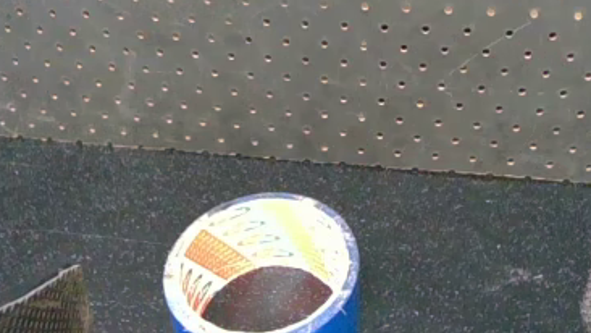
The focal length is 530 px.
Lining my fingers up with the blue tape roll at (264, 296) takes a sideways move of 4.3cm to the left.
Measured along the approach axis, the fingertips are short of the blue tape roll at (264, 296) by 12.9cm.
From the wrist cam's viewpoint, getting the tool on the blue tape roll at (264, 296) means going down.
